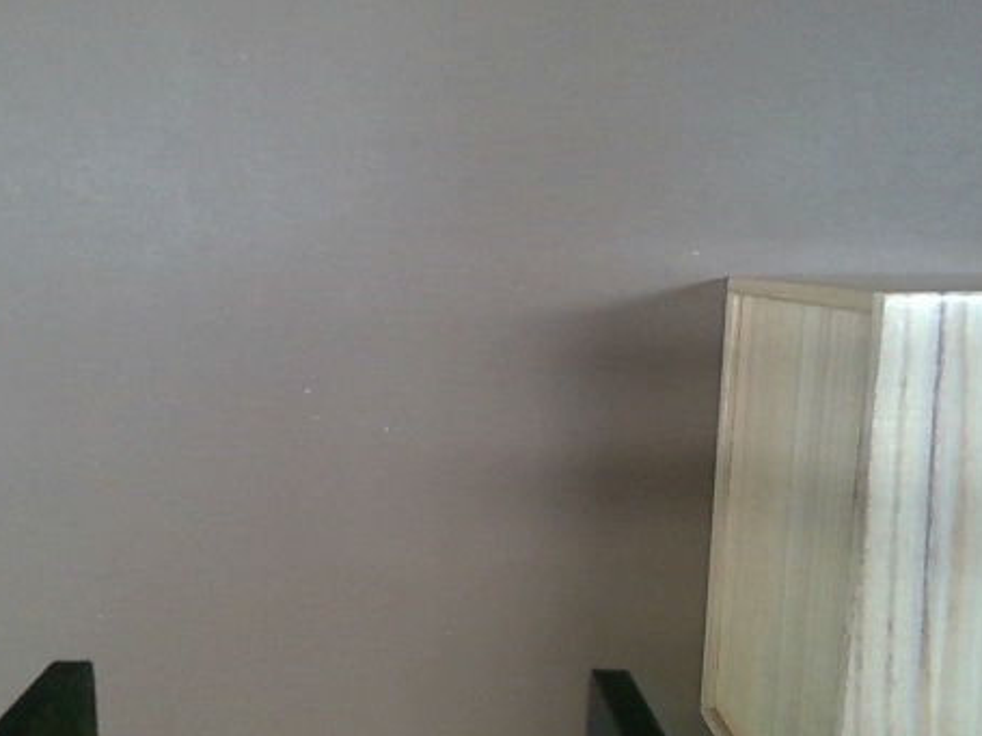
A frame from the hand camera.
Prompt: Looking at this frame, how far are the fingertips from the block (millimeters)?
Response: 380 mm

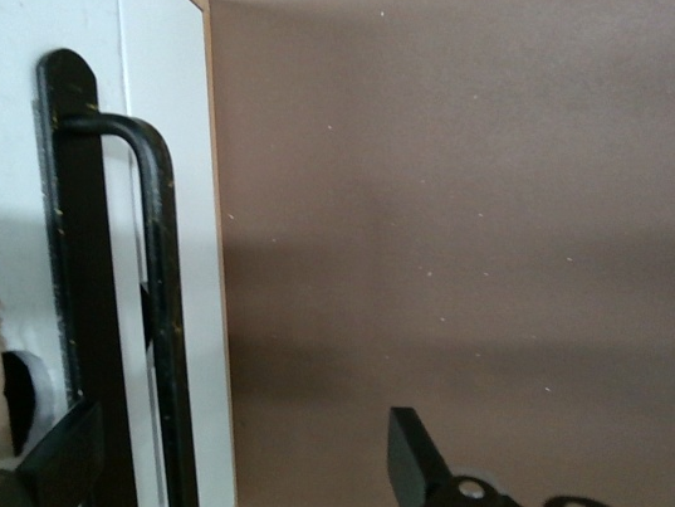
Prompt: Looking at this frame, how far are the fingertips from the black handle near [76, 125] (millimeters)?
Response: 115 mm

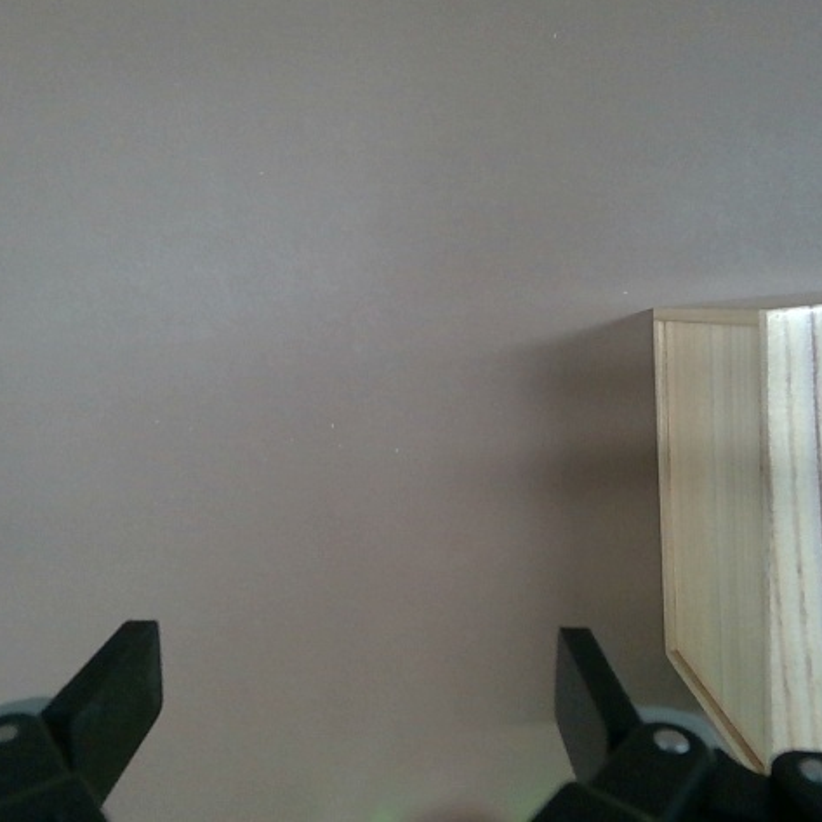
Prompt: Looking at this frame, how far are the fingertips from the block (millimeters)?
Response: 377 mm

